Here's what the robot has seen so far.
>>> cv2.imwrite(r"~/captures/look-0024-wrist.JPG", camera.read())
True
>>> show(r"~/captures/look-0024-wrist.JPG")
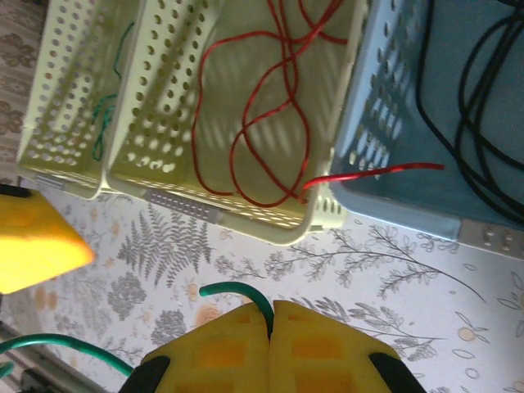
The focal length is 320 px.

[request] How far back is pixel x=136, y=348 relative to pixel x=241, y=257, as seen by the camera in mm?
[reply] 65 mm, approximately.
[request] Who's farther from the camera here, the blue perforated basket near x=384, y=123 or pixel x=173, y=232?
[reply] The farther one is pixel x=173, y=232.
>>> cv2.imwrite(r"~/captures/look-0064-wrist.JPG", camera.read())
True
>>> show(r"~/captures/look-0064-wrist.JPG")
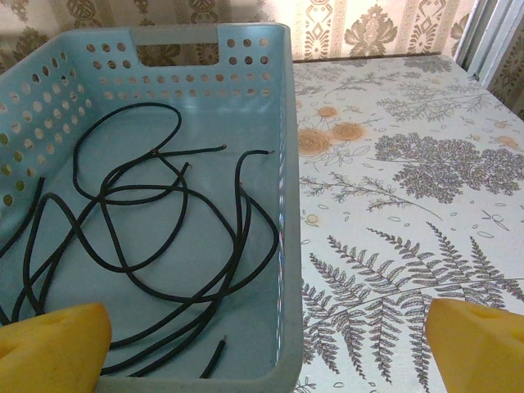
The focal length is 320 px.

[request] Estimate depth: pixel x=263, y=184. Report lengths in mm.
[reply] Estimated at 252 mm.
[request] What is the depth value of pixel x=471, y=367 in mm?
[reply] Roughly 75 mm.
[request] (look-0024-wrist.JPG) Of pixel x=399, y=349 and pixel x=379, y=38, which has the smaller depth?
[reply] Pixel x=379, y=38, it seems.
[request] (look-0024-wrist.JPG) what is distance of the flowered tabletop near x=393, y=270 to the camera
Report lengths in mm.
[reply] Close to 225 mm.
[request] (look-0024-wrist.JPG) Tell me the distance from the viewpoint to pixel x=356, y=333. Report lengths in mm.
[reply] Roughly 71 mm from the viewpoint.
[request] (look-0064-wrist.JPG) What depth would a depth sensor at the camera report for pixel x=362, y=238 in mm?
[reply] 216 mm or so.
